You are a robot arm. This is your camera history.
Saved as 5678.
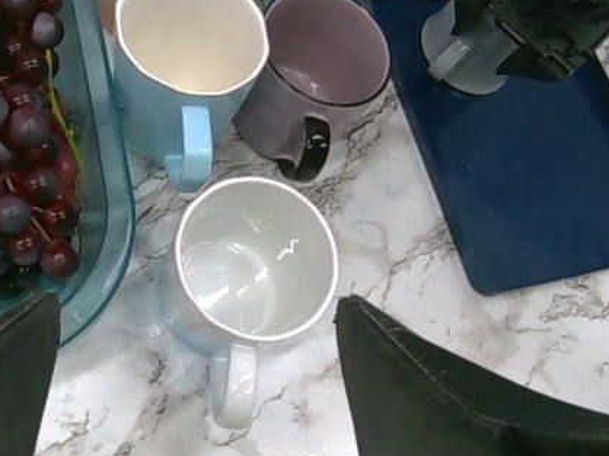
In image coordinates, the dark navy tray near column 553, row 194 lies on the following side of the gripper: right.
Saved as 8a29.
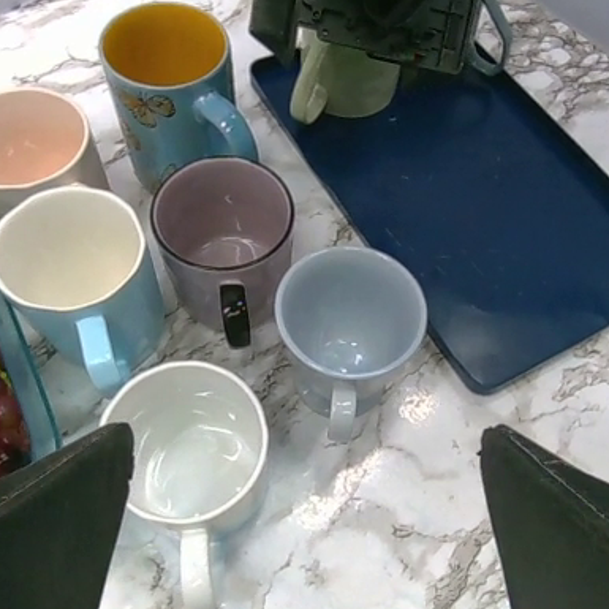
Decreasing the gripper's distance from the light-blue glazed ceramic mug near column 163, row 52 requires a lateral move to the left.
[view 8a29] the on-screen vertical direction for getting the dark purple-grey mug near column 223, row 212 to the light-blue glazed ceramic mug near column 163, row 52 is up
